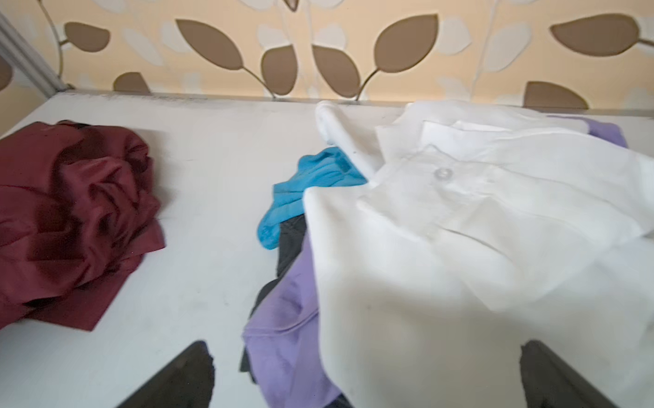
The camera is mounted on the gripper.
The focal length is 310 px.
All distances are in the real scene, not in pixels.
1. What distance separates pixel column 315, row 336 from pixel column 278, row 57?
It comes to 0.449m.
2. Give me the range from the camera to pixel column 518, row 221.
Its depth is about 0.196m.
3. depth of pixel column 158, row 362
About 0.338m from the camera.
